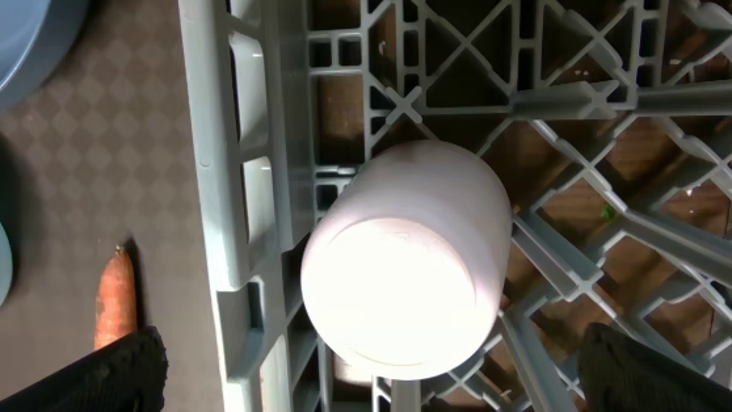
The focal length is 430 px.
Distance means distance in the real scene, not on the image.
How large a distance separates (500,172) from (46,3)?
0.667 ft

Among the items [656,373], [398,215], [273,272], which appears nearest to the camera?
[656,373]

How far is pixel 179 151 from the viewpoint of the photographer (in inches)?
8.70

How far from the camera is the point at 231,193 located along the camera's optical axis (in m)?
0.122

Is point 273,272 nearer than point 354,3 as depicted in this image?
Yes

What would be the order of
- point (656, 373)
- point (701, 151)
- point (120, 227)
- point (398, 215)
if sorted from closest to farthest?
point (656, 373) < point (398, 215) < point (701, 151) < point (120, 227)

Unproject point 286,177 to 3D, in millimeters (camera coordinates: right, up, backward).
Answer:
(-30, 11, -162)

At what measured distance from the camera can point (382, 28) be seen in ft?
0.644

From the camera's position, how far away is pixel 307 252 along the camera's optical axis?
12.2 centimetres

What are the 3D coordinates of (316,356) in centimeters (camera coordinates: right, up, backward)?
(-2.6, -8.0, -22.7)

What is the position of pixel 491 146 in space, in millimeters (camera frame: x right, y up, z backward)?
(60, 29, -204)

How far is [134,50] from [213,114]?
13.5cm

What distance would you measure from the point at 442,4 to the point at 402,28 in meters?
0.021

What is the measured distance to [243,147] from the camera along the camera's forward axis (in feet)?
0.435

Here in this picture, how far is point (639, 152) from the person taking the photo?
201mm

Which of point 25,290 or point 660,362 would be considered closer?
point 660,362

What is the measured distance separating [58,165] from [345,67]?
168 mm

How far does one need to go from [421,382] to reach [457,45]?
17.0 cm

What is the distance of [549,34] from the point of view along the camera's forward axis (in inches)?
7.25

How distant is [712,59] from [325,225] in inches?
7.30

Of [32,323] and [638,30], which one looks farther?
[32,323]

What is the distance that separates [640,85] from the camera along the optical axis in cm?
18.2

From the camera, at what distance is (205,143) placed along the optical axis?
0.116 metres
